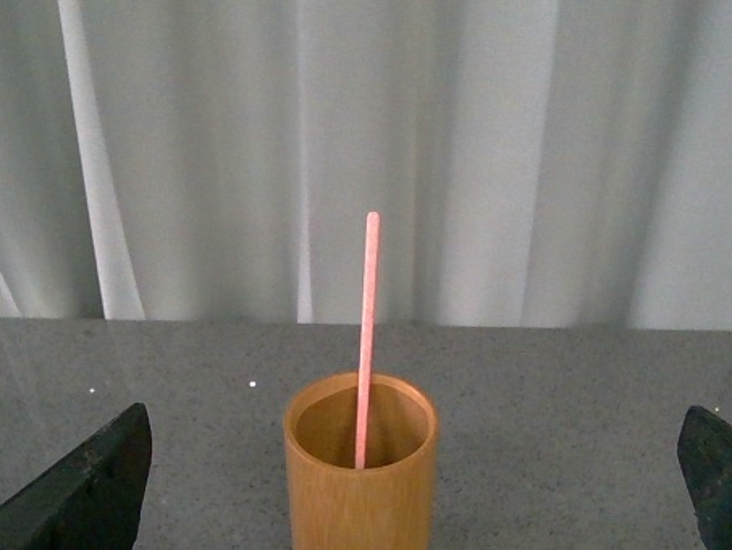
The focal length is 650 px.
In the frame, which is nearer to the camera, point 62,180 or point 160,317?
point 62,180

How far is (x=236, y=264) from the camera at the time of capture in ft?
2.191

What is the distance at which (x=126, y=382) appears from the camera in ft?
1.871

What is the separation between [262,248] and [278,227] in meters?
0.032

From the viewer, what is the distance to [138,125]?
549 mm

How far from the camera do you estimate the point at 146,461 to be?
0.323 feet

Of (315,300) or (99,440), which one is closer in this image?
(99,440)

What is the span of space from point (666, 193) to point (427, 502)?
40.1 cm

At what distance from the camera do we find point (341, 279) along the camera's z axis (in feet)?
2.073

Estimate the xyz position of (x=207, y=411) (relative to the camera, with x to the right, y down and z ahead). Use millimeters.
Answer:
(-134, 115, 538)

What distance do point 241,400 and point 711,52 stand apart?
48.5 cm

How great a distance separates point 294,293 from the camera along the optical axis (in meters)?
0.664

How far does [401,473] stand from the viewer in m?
0.312

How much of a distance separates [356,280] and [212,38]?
25.6 centimetres

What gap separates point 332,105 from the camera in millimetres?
536

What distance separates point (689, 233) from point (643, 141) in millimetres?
100

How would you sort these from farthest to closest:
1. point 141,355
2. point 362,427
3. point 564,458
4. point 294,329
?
point 294,329, point 141,355, point 564,458, point 362,427

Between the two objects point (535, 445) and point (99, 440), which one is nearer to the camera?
point (99, 440)

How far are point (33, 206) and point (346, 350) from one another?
0.331 metres

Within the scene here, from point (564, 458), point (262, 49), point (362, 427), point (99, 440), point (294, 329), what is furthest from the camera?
point (294, 329)

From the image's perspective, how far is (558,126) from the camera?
54.1cm

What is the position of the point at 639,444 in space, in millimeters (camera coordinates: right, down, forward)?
(215, 133, 509)

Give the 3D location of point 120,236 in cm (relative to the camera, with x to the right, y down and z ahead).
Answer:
(-23.2, -3.6, 60.2)
